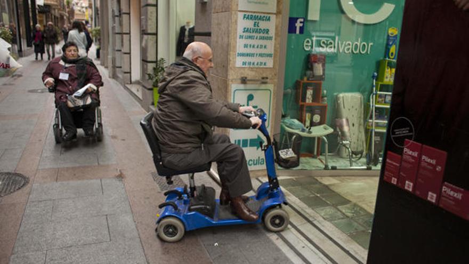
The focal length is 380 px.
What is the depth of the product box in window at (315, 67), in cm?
524.2
